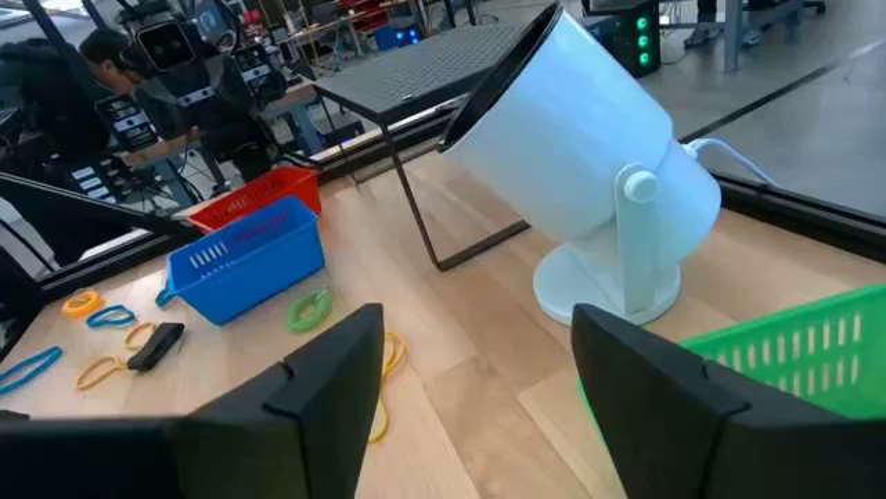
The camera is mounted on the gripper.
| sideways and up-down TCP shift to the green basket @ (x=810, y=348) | 6 inches right / 2 inches down |
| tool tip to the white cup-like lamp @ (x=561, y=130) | 6 inches |
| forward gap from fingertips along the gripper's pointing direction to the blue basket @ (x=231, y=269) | 12 inches |
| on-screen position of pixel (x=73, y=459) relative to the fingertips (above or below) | below |
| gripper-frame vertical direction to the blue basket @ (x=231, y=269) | down |
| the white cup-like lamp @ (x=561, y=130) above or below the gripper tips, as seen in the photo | above |
